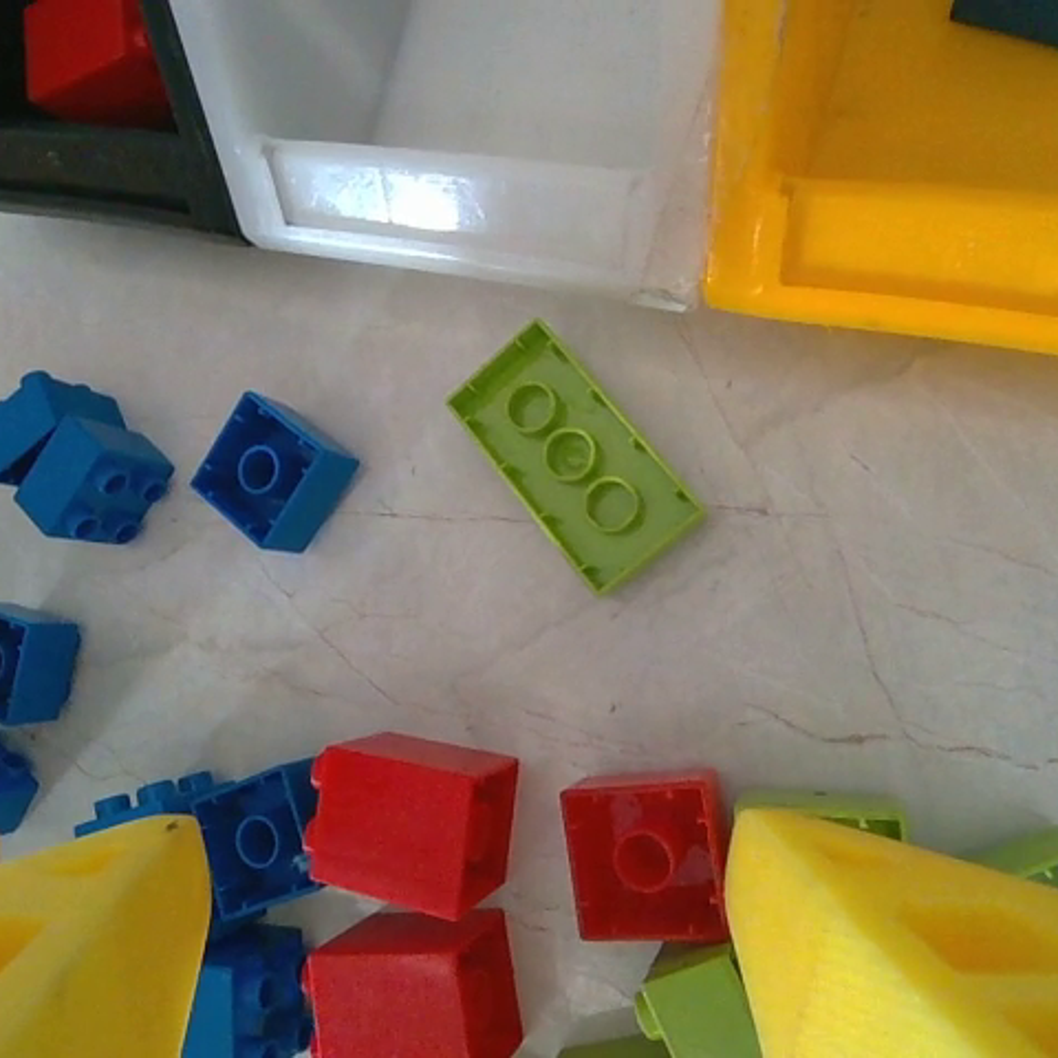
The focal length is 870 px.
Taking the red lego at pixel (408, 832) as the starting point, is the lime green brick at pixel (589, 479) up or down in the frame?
up
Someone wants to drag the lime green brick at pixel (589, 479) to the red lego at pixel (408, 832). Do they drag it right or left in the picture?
left
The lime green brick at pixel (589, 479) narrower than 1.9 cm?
no
